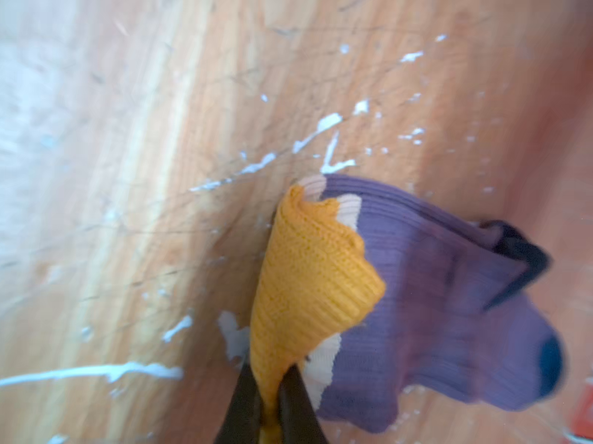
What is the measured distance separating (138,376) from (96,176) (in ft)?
0.201

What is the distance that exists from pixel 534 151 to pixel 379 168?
0.140 m

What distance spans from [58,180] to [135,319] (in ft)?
0.141

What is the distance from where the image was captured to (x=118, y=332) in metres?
0.071

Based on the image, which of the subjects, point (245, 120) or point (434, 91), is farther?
point (434, 91)

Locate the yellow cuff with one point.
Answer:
(306, 276)

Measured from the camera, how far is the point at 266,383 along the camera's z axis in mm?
73

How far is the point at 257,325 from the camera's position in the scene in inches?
3.11

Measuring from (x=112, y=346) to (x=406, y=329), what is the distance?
0.422 ft

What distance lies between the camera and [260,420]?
7.1cm

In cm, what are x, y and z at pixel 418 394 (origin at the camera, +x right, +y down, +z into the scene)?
(7.9, 10.6, 17.6)

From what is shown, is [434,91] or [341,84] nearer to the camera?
[341,84]

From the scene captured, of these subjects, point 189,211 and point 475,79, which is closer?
point 189,211

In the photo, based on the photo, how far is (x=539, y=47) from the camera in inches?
6.08

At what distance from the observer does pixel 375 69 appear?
0.099m

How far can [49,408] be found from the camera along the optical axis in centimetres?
6.6

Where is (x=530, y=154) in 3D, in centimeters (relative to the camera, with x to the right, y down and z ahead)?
(15.0, -4.1, 17.8)

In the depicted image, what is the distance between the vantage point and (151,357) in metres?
0.078
